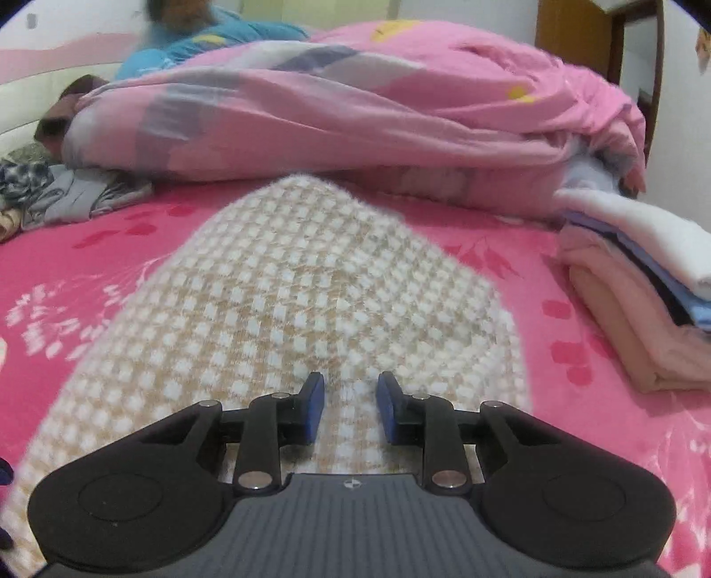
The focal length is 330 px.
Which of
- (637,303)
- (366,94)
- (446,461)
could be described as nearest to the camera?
(446,461)

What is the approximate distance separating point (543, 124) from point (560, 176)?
0.11 m

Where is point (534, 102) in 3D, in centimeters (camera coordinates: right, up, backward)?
(28.2, 32.3, -38.1)

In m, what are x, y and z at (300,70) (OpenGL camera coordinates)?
(-0.058, 0.277, -0.307)

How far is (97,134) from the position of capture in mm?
348

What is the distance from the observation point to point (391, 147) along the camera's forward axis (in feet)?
1.22

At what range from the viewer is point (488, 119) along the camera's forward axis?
37.6cm

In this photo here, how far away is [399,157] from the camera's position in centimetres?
38.7

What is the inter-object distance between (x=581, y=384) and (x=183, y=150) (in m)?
0.52

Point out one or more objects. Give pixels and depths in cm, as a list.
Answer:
- bunched pink quilt (355, 111): 34.2 cm
- pink flowered bed sheet (577, 364): 22.9 cm

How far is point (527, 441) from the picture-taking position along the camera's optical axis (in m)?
0.07

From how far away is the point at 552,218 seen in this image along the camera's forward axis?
0.53 m

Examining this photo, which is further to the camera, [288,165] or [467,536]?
[288,165]

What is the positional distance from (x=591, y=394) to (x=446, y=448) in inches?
8.24

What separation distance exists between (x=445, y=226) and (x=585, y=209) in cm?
18.7

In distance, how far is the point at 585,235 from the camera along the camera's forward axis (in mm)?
292

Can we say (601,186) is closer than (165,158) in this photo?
No

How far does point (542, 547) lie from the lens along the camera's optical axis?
36 millimetres
